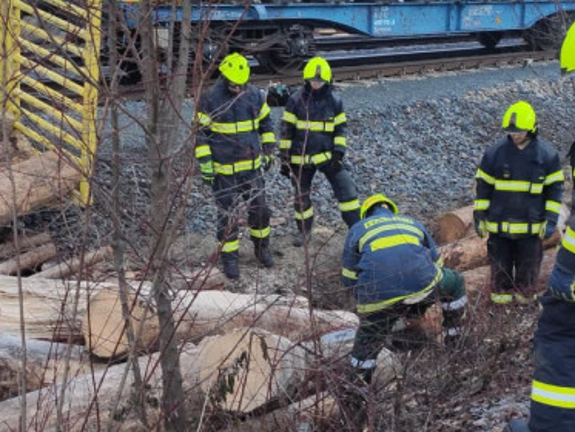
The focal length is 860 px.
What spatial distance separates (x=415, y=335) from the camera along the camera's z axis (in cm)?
508

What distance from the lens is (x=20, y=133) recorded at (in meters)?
7.40

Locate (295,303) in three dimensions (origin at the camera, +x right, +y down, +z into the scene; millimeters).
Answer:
(45, 497, 4879)

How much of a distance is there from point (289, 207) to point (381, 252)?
4.14 meters

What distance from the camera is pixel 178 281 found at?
4.48 meters

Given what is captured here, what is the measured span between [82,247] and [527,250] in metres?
4.04

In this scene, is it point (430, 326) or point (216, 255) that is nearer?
point (216, 255)

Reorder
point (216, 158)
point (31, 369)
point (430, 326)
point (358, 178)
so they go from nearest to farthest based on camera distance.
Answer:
1. point (31, 369)
2. point (430, 326)
3. point (216, 158)
4. point (358, 178)

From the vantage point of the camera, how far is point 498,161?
19.9ft

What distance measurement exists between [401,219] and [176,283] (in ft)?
4.00

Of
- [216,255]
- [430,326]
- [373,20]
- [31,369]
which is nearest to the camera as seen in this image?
[216,255]

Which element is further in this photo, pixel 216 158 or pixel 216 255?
pixel 216 158

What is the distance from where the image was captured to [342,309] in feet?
18.5

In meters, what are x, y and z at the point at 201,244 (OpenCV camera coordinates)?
(-0.72, 0.24, 7.20)

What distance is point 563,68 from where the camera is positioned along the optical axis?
3.34 m

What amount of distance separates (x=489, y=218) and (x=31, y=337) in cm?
332

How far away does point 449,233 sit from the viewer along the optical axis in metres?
7.60

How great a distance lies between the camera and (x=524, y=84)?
12758 mm

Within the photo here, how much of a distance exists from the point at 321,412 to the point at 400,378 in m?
0.43

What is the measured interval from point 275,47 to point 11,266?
20.4ft

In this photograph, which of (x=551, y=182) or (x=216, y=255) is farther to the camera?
(x=551, y=182)

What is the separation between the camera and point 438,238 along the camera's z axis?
25.4 feet

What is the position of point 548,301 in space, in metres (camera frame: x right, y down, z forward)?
(1.07, 0.35, 3.47)
